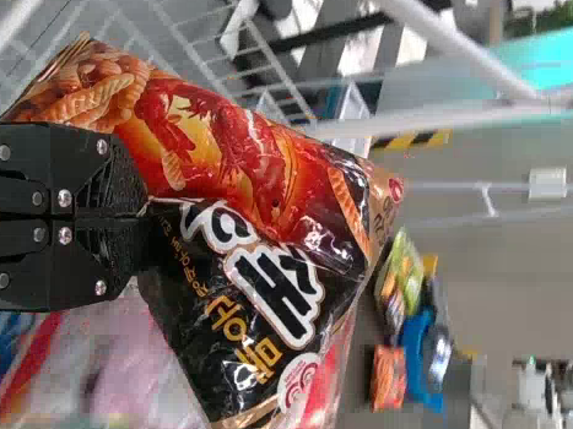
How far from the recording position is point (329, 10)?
2993 mm

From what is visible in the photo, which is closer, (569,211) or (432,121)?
(432,121)

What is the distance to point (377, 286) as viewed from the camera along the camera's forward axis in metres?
1.299

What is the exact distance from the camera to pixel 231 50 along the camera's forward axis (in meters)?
2.133

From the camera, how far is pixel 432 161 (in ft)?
6.537

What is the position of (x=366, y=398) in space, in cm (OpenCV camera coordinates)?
(20.6, 47.8, 123.8)

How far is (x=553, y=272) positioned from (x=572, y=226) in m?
0.164

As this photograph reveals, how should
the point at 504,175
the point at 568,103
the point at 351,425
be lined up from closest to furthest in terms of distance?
1. the point at 568,103
2. the point at 351,425
3. the point at 504,175

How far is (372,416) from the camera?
1256 mm

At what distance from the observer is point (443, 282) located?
168.1 centimetres

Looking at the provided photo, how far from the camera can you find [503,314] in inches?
69.56

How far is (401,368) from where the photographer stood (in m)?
1.333

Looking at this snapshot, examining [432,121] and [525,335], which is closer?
[432,121]

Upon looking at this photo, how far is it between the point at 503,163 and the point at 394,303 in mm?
837

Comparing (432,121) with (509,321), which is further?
(509,321)

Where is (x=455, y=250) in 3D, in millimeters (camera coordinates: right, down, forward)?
(597, 128, 1678)

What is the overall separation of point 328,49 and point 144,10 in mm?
1427

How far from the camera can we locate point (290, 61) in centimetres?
254.5

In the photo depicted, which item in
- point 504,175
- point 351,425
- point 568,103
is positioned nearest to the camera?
point 568,103

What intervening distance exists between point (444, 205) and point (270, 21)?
1.290 metres

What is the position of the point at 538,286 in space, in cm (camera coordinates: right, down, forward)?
(82.2, 23.6, 153.6)

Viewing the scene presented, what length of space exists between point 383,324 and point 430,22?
109.7cm

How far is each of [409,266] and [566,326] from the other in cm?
74.9
